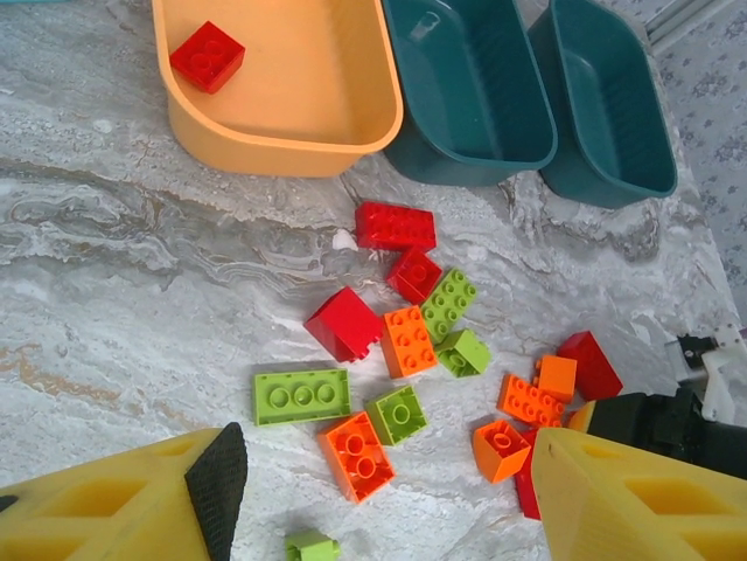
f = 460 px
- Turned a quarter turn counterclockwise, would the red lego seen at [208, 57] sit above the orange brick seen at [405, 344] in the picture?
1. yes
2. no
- 2.
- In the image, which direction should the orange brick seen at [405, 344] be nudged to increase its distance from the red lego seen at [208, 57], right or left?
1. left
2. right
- 2.
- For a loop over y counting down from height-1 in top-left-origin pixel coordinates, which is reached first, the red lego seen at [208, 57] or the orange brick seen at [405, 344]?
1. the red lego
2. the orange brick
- 2.
